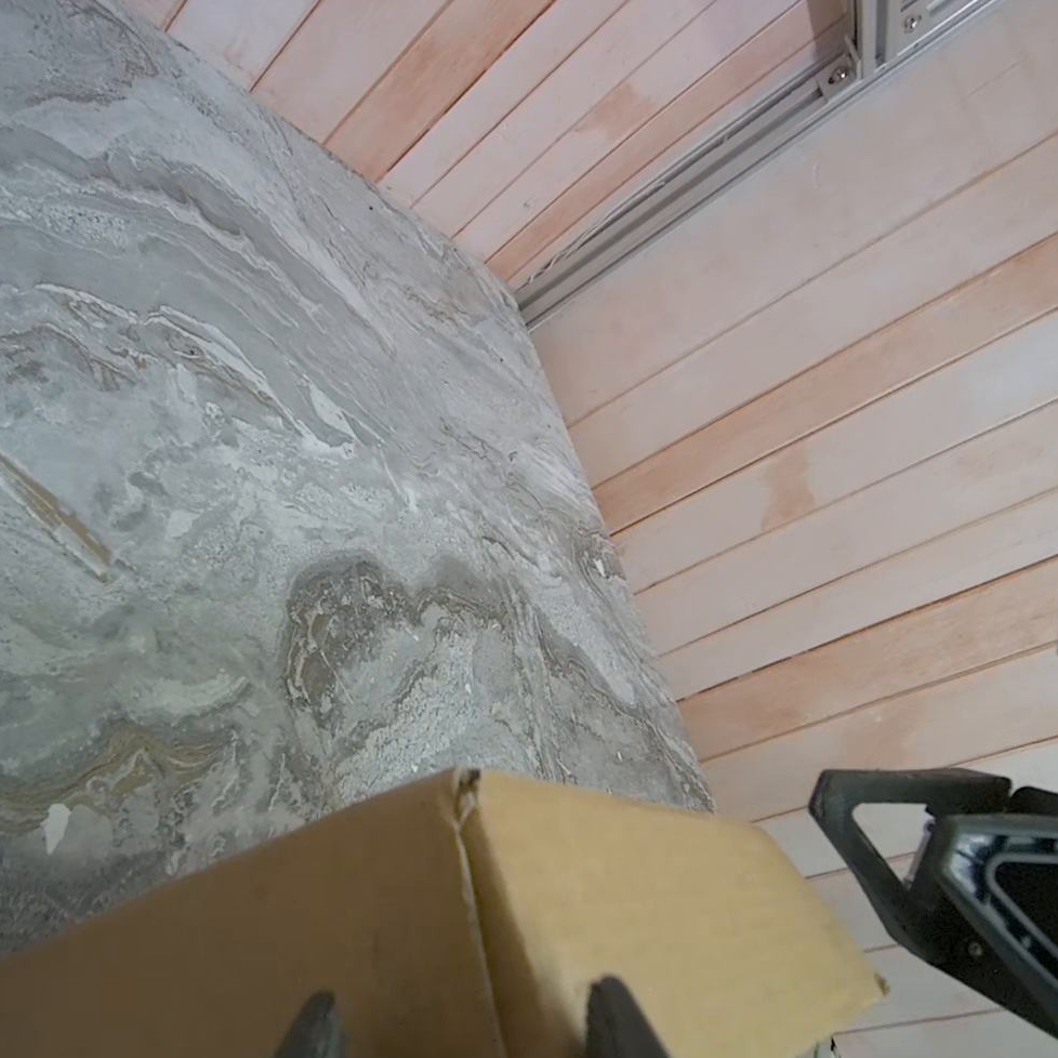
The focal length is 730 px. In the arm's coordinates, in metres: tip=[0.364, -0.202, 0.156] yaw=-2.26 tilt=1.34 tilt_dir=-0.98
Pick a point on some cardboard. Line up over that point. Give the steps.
Cardboard: pixel (232, 1007)
Where the gripper would land: (466, 1014)
Gap right in the image: about -0.004 m
Gap up in the image: about 0.007 m
Image right, in the arm's axes = (cos(yaw), sin(yaw)) = (cos(-2.26), sin(-2.26)) = (-0.636, -0.772)
Image up, in the arm's axes = (-sin(yaw), cos(yaw)) = (0.772, -0.636)
Move = gap right * image right + gap up * image up = -0.004 * (-0.636, -0.772) + 0.007 * (0.772, -0.636) = (0.008, -0.001) m
Target = tip + move = (0.364, -0.202) + (0.008, -0.001) = (0.372, -0.203) m
Distance to move = sqrt(0.008^2 + (-0.001)^2) = 0.008 m
Already lined up (within 0.02 m)? 0.008 < 0.02, so yes
